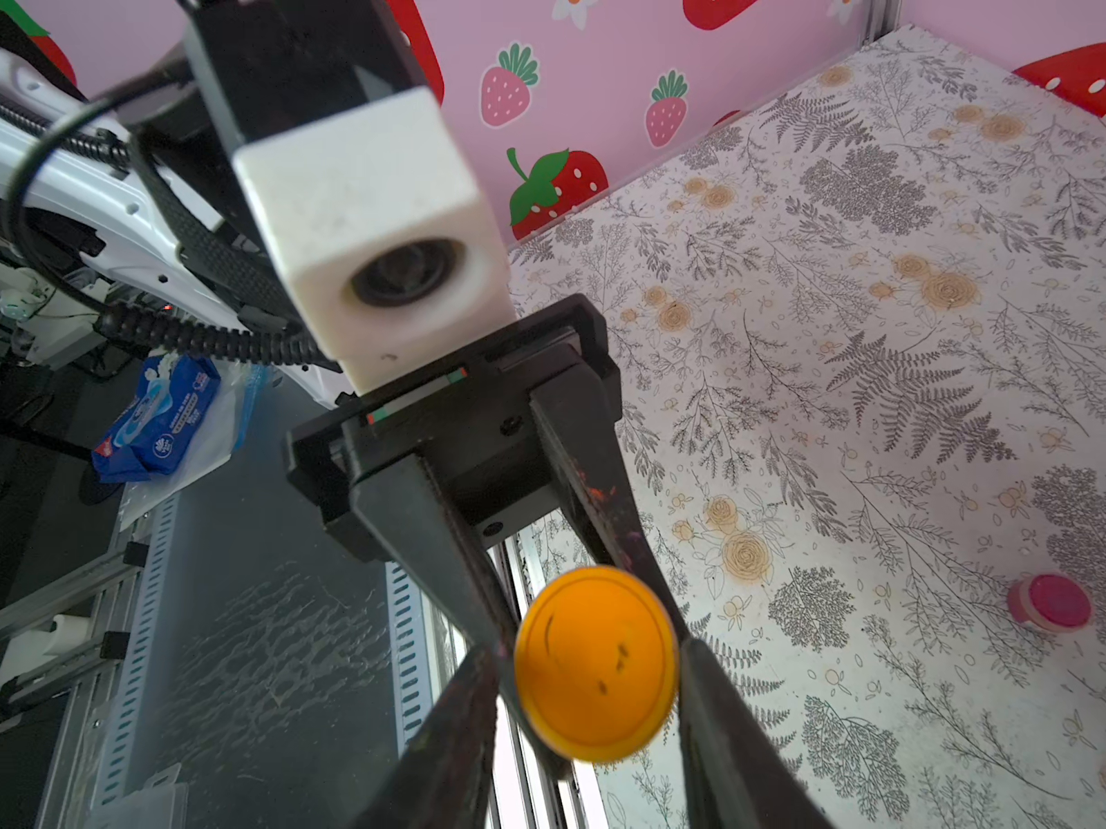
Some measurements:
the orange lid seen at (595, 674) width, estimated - 3.1cm
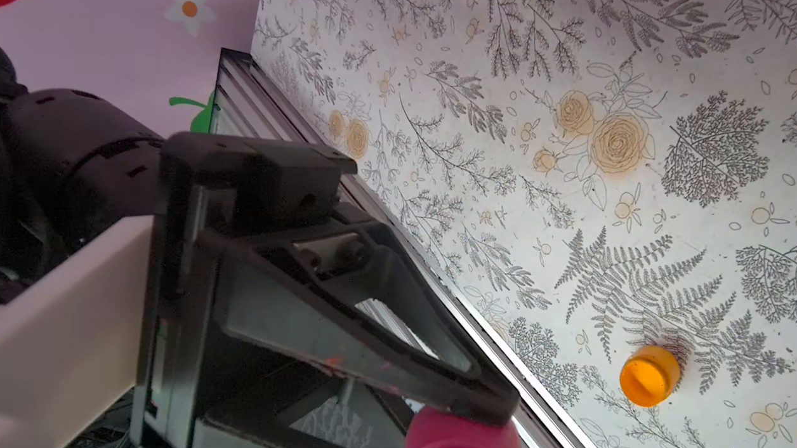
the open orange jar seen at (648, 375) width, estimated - 4.1cm
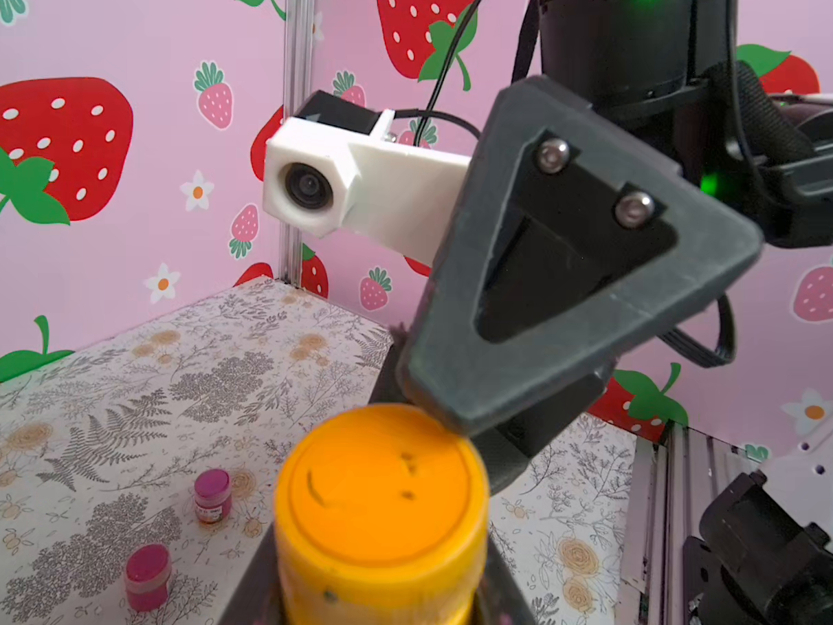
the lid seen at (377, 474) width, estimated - 2.6cm
